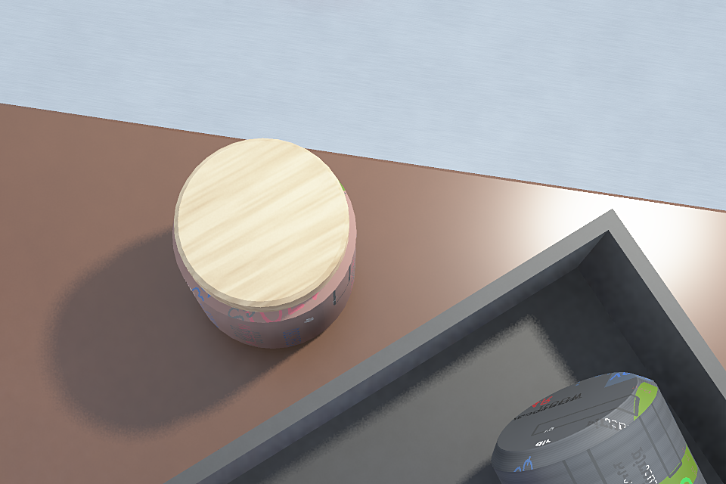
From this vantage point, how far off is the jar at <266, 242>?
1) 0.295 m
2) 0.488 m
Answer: 2
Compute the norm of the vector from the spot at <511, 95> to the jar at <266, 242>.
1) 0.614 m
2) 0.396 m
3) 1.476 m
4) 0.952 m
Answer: 4
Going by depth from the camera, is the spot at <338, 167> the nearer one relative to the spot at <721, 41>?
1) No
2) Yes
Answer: 2
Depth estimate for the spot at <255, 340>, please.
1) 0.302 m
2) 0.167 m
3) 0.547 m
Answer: 3
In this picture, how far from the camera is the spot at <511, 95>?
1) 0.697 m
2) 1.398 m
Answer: 2
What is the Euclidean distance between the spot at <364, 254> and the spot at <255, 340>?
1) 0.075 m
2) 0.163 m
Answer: 1
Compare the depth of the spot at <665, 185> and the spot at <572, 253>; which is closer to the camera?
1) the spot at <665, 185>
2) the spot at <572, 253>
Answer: 2
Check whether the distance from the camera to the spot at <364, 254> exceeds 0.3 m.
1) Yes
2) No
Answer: 1
